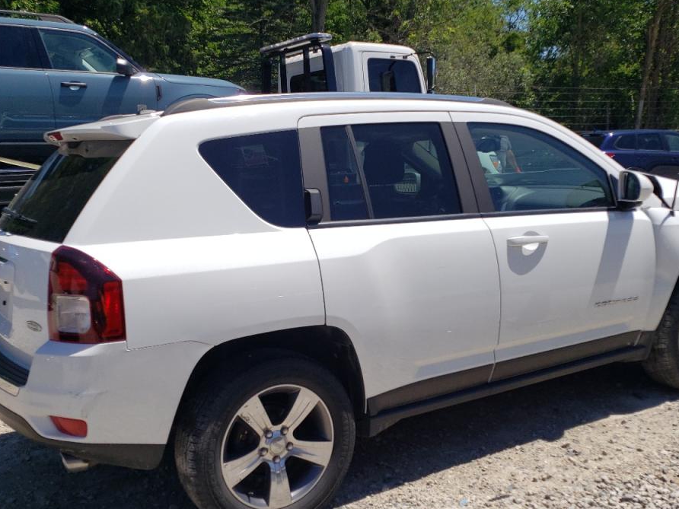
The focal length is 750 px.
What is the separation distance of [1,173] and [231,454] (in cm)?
570

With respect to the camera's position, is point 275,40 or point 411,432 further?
point 275,40

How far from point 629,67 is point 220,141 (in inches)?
1103

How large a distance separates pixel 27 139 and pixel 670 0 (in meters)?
24.8

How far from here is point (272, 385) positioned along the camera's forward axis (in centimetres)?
314

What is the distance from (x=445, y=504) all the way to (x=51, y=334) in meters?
1.89

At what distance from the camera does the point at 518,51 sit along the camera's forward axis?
4808cm

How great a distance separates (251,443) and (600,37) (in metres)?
27.8

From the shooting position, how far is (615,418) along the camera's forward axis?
435 cm

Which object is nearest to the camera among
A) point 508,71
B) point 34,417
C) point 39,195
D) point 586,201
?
point 34,417

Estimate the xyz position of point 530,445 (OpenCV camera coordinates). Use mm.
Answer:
(1052, 1054, 4023)

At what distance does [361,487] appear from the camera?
366 centimetres

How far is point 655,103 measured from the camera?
85.0 ft

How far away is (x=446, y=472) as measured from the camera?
3763 millimetres

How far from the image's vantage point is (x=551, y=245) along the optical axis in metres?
3.87

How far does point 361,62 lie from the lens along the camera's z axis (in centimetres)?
999

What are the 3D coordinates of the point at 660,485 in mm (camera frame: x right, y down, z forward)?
(1549, 1112, 3476)

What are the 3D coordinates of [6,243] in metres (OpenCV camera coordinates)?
(-1.45, -0.04, 3.34)

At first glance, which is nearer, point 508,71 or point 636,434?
point 636,434

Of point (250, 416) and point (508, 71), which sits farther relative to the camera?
point (508, 71)

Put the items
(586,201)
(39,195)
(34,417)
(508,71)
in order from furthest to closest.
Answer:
(508,71)
(586,201)
(39,195)
(34,417)

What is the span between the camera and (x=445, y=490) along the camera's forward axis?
3.57 m

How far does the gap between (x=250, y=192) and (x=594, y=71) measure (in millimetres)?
27616
